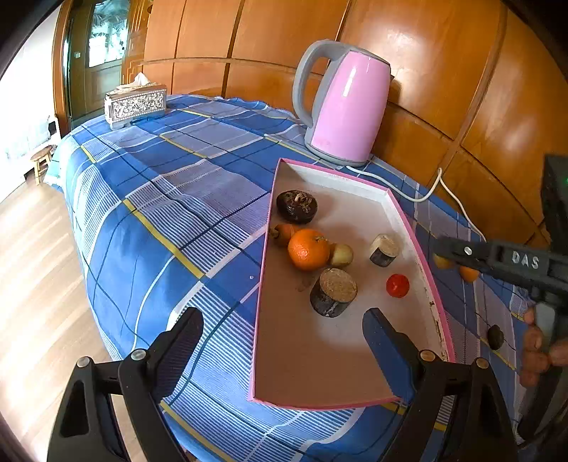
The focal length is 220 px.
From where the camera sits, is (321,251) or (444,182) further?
(444,182)

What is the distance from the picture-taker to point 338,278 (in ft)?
0.57

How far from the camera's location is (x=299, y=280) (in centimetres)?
19.8

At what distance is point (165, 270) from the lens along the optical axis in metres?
0.18

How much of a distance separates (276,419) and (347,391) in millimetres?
64

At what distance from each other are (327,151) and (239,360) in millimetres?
374

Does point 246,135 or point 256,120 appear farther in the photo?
point 256,120

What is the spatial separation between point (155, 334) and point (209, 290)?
74mm

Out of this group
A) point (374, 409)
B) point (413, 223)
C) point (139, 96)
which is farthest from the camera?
point (139, 96)

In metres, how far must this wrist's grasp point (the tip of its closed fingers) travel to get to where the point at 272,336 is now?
0.04

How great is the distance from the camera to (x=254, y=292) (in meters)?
0.18

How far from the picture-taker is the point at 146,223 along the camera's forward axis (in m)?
0.20

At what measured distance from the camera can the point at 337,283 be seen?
0.17 m

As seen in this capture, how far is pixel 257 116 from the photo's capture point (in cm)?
51.5

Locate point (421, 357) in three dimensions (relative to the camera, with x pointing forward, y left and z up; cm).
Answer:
(6.4, -5.4, -4.2)

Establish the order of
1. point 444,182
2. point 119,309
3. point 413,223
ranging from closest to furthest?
point 119,309
point 413,223
point 444,182

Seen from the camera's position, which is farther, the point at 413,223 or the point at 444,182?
the point at 444,182

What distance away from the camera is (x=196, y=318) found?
0.10m

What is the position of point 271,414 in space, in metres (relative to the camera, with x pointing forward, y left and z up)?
(0.142, 0.009, -0.137)

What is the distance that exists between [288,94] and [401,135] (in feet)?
1.14

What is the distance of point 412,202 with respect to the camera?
38.2 centimetres

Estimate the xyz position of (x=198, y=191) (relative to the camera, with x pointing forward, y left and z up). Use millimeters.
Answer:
(253, 105, 71)

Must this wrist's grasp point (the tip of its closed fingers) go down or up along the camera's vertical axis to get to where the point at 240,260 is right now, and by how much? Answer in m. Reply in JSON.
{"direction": "up", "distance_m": 0.023}

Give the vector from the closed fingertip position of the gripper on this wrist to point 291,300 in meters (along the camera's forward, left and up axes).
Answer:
(0.051, -0.008, -0.010)

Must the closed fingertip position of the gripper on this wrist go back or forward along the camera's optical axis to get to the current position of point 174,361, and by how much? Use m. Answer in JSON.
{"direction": "back", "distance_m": 0.060}

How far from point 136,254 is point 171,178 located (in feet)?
0.42

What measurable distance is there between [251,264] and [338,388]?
13.0 centimetres
